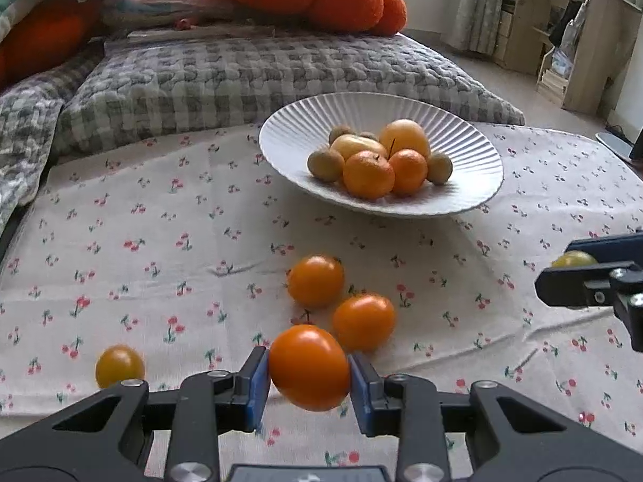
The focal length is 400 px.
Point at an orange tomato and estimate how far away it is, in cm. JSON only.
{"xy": [310, 367], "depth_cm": 13.8}
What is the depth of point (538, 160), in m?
0.422
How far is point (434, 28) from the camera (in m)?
2.097
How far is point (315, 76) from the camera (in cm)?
41.5
